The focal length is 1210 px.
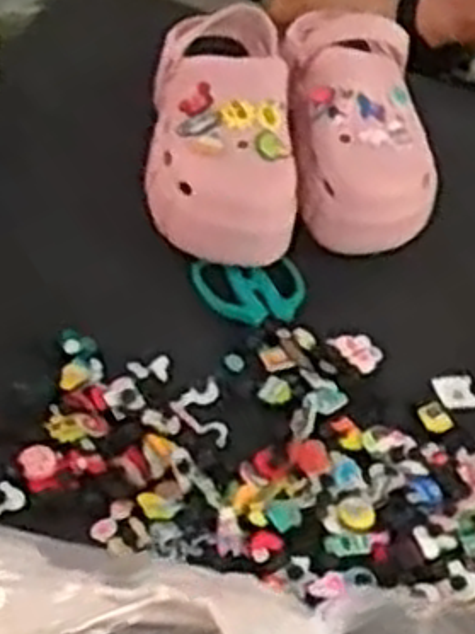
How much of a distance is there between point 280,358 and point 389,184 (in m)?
0.174

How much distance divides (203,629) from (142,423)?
1.291 ft

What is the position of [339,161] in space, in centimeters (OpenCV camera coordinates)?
(8.0, -12.2, 95.2)

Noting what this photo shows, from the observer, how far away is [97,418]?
0.832 m

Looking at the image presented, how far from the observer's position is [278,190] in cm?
92.5

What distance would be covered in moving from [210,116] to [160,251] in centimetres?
11.2

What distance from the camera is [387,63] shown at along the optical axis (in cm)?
97.8

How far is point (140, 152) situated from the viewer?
0.981 meters

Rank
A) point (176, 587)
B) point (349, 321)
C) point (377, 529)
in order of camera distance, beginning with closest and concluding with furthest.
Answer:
point (176, 587) → point (377, 529) → point (349, 321)

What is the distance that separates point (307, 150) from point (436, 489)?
28.5 cm

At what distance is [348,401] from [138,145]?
0.275 meters

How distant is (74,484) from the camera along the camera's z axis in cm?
80.5

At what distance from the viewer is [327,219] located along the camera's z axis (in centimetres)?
96.2

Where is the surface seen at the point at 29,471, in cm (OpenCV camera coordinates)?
(-13.9, 10.3, 80.7)

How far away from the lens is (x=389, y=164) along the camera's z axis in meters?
0.958

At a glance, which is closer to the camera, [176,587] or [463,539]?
[176,587]

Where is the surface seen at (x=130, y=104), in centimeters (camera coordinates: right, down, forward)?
(-8.8, -17.4, 99.2)

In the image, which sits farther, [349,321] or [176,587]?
[349,321]

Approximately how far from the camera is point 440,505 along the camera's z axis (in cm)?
82.7

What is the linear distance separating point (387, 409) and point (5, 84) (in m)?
0.433

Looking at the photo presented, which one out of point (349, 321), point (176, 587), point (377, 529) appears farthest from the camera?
point (349, 321)

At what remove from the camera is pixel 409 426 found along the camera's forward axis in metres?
0.877
